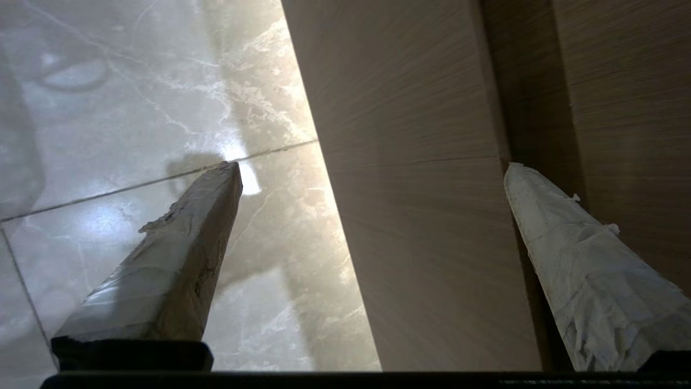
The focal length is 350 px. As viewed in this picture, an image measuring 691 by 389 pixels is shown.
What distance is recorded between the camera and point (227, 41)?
51.5cm

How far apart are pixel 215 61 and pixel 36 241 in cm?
33.7

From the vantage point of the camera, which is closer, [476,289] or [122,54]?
[476,289]

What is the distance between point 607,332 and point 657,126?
2.29 inches

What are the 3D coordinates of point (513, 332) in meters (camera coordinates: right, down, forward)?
(0.070, 0.059, 0.148)

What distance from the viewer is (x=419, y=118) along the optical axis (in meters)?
0.169

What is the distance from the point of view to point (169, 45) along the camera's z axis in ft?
1.614

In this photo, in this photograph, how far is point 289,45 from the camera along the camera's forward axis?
1.783 feet

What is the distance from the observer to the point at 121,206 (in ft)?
1.576

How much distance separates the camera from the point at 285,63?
543mm

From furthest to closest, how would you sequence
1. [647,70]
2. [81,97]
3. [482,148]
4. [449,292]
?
[81,97] > [449,292] > [482,148] > [647,70]

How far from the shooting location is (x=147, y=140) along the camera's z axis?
48.7cm

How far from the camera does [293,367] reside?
569 mm

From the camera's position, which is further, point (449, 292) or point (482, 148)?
point (449, 292)

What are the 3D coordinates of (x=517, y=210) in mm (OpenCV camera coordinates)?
(52, 5, 108)

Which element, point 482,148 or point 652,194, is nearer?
point 652,194

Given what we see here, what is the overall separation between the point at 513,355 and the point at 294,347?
1.557 ft

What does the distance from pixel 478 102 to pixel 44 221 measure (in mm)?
555

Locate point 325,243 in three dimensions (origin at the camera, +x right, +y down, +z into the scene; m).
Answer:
(-0.038, 0.079, 0.571)

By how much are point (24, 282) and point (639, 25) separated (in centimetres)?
63.5

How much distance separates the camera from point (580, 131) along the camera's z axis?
111 millimetres

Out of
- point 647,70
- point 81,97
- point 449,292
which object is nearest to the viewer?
point 647,70

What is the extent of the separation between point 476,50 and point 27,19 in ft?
1.885
